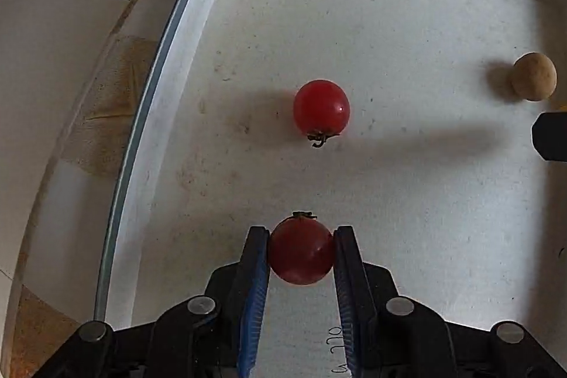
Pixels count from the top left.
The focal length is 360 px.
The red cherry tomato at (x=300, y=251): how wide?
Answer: about 0.9in
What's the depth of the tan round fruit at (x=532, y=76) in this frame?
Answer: about 5.6in
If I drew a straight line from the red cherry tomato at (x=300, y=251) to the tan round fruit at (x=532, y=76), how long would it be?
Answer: about 5.2in
